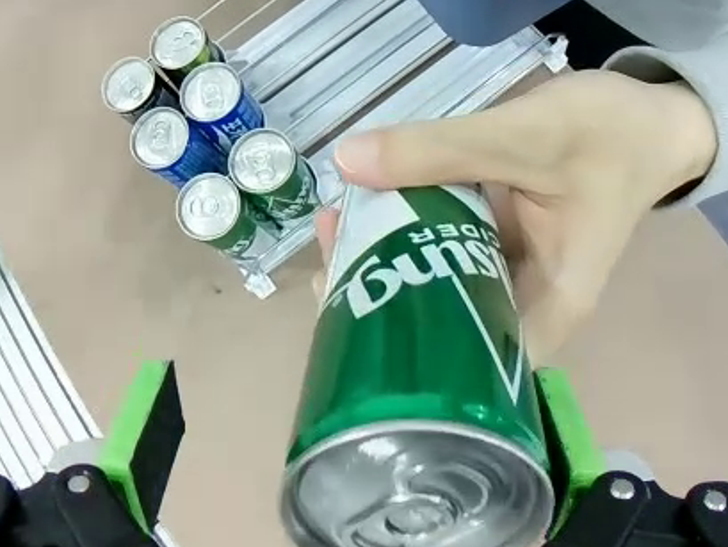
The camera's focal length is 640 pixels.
If a loop walks image rows from top to bottom, which of the blue-and-white can @ (218, 100) or the green can @ (212, 212) does it hit last?
[a] the green can [b] the blue-and-white can
a
Does the blue-and-white can @ (218, 100) come before or after the image centre in a left-to-right scan?
[a] after [b] before
b
If this photo were rotated 180 degrees, which would then sit nearer the top edge, the green can @ (212, 212) or the blue-and-white can @ (218, 100)?
[a] the green can [b] the blue-and-white can
a
